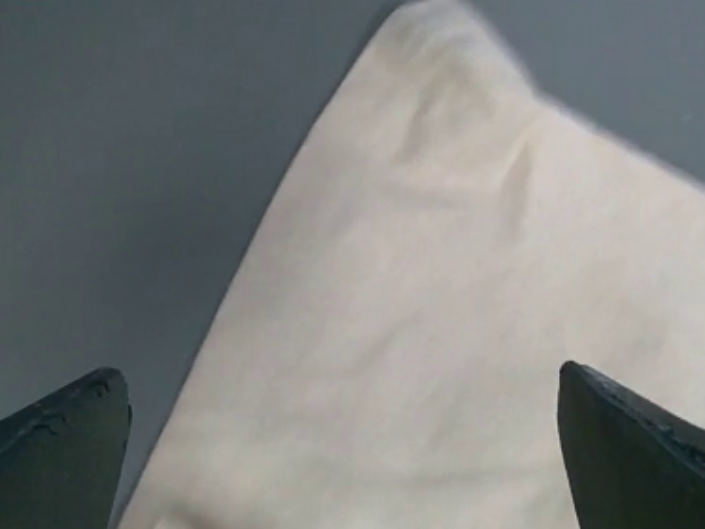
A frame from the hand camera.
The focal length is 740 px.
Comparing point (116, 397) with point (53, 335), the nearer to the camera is point (116, 397).
